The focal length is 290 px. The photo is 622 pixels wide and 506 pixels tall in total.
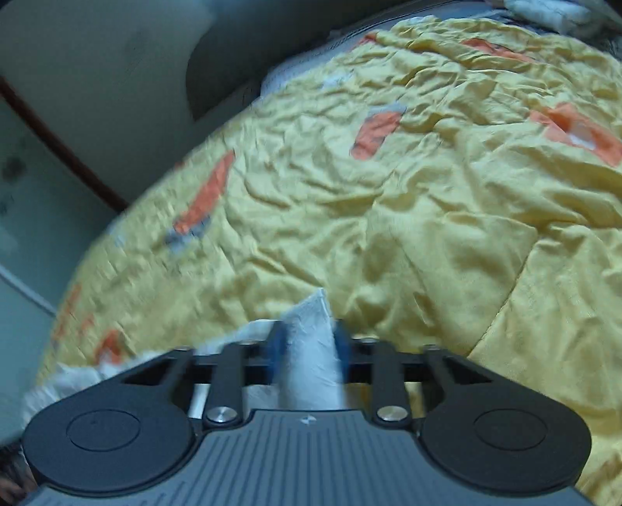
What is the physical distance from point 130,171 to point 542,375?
182.4 centimetres

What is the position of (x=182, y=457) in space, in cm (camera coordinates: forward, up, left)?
(4.2, -3.7, 2.3)

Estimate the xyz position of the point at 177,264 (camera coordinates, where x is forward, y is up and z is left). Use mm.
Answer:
(327, -5, 156)

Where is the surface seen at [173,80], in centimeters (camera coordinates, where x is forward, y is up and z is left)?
(108.4, 85.0, 63.0)

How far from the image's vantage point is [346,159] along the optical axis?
255 millimetres

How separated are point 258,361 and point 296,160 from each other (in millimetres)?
265

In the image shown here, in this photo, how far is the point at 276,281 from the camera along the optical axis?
0.695ft

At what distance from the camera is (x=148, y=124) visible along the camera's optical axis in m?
1.23

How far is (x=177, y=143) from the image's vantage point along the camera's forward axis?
1334mm

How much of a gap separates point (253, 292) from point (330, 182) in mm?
114

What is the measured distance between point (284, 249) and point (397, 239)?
97 millimetres

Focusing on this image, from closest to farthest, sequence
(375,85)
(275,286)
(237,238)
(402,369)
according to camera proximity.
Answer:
(402,369) → (275,286) → (237,238) → (375,85)

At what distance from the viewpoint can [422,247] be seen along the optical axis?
145mm

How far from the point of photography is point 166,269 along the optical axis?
338 mm

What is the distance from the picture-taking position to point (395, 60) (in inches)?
13.44

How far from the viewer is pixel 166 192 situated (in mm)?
572

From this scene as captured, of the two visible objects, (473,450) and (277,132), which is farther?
(277,132)

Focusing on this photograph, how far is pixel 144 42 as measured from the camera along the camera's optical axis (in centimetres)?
90.4

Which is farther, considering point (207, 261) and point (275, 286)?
point (207, 261)

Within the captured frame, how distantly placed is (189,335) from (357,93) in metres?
0.35

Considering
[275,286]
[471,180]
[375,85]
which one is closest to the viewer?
[471,180]

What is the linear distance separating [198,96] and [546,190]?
1429 millimetres

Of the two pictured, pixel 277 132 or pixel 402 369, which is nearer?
pixel 402 369
